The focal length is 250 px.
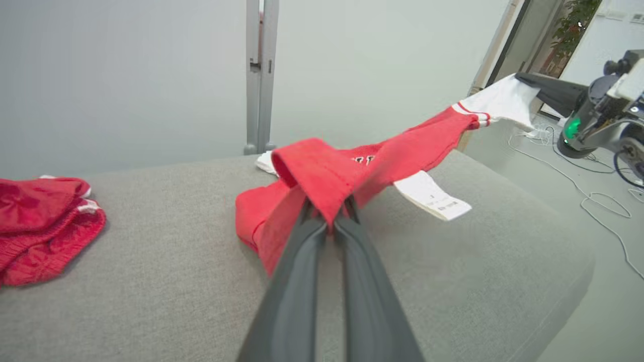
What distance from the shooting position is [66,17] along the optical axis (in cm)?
45.4

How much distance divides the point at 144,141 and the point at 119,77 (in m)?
0.169

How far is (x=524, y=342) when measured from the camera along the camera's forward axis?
299mm

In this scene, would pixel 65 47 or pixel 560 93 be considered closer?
pixel 560 93

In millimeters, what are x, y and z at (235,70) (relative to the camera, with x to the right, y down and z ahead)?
(-236, -283, 664)

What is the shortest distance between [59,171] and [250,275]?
0.666 metres

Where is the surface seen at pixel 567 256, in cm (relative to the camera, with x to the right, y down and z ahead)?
(45.7, 15.4, 43.3)

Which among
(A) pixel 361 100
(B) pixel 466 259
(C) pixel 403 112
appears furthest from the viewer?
(C) pixel 403 112

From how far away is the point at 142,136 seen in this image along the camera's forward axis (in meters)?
0.641

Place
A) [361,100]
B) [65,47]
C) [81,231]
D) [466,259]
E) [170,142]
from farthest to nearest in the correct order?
[361,100], [170,142], [65,47], [466,259], [81,231]

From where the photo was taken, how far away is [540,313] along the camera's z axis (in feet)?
1.097

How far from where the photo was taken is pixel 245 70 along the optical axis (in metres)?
0.676

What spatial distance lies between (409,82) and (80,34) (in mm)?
1004

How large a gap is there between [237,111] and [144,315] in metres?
0.598

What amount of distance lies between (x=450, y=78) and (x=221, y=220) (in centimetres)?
115.0

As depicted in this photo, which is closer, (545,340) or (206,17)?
(545,340)

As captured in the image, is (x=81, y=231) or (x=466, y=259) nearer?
(x=81, y=231)

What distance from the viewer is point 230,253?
30.1cm

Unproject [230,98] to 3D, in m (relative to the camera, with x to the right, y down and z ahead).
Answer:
(-0.261, -0.215, 0.699)

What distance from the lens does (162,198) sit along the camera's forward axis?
1.176 feet

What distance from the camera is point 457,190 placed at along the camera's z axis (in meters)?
0.538

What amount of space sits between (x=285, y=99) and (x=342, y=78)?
0.711 ft

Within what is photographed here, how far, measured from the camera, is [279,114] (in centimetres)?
80.2
